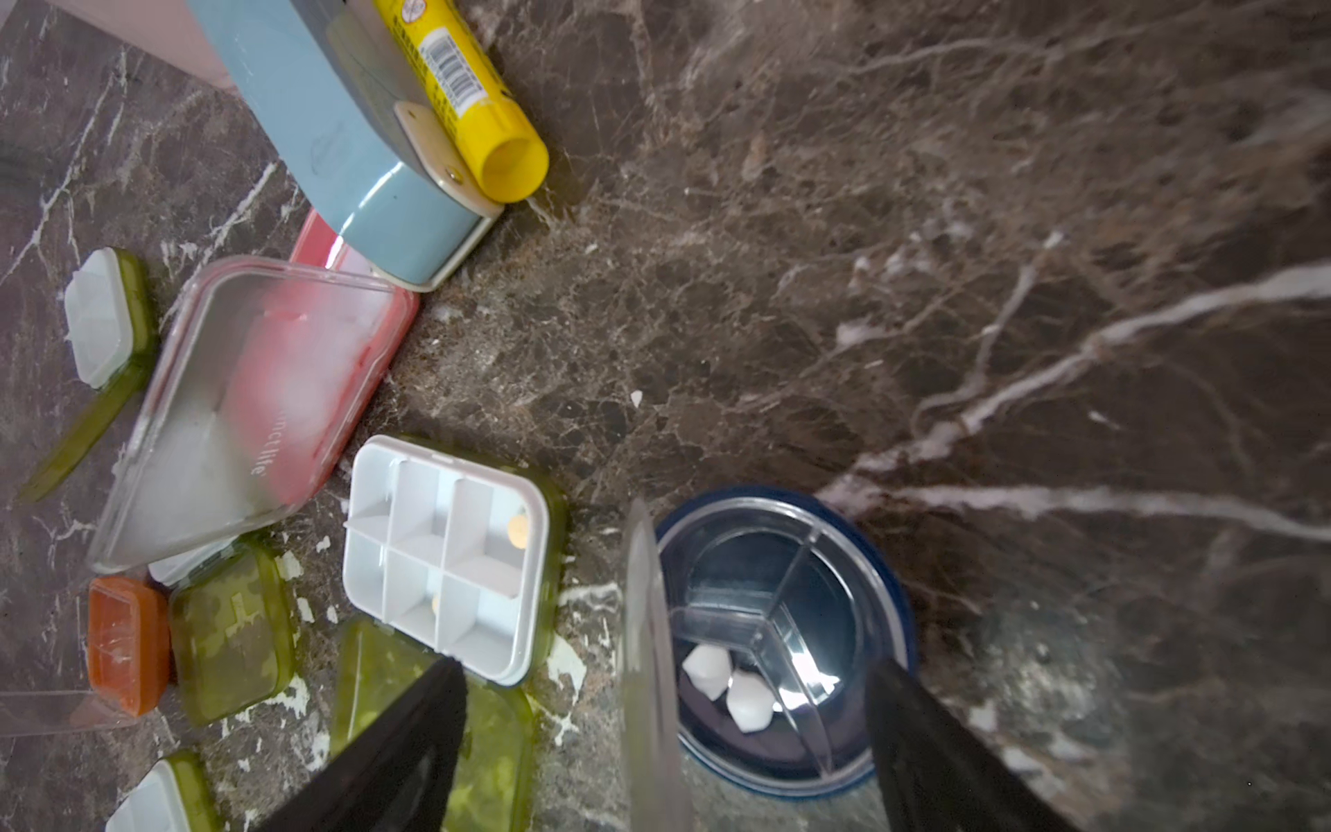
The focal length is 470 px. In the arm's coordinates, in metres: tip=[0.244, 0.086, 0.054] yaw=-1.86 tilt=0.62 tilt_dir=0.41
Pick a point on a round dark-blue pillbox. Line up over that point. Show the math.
Round dark-blue pillbox: pixel (785, 642)
Where the gripper would land: (718, 615)
Gap right in the picture ≈ 0.018 m
Gap up in the picture ≈ -0.004 m
Picture right, in the arm's axes = (cos(yaw), sin(yaw)) = (cos(-1.86), sin(-1.86)) = (-0.285, -0.958)
Picture up, in the arm's axes = (-sin(yaw), cos(yaw)) = (0.958, -0.285)
Move = gap right × picture right + gap up × picture up = 0.018 × (-0.285, -0.958) + (-0.004) × (0.958, -0.285) = (-0.009, -0.016) m
Goal = tip + move = (0.244, 0.086) + (-0.009, -0.016) = (0.235, 0.070) m
Length of the move = √((-0.009)² + (-0.016)²) = 0.018 m
Lined up before moving (within 0.02 m)? 0.018 < 0.02, so yes
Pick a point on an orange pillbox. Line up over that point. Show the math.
Orange pillbox: pixel (125, 642)
Where the gripper would land: (718, 615)
Gap right in the picture ≈ -0.366 m
Gap up in the picture ≈ -0.079 m
Picture right, in the arm's axes = (cos(yaw), sin(yaw)) = (cos(-1.86), sin(-1.86)) = (-0.285, -0.958)
Picture up, in the arm's axes = (-sin(yaw), cos(yaw)) = (0.958, -0.285)
Move = gap right × picture right + gap up × picture up = -0.366 × (-0.285, -0.958) + (-0.079) × (0.958, -0.285) = (0.029, 0.373) m
Goal = tip + move = (0.244, 0.086) + (0.029, 0.373) = (0.273, 0.459) m
Length of the move = √(0.029² + 0.373²) = 0.374 m
Lined up before moving (within 0.02 m)? 0.374 ≥ 0.02, so no
